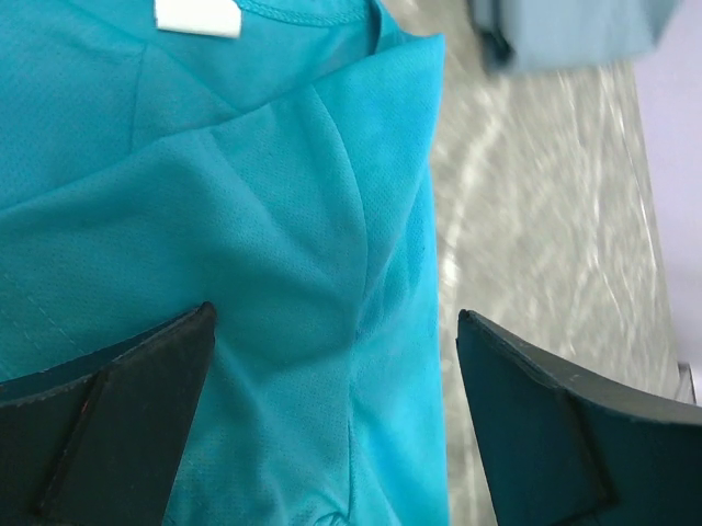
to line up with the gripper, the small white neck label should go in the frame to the right.
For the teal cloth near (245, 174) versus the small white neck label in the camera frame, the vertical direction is down.
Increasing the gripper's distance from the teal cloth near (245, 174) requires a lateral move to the right.
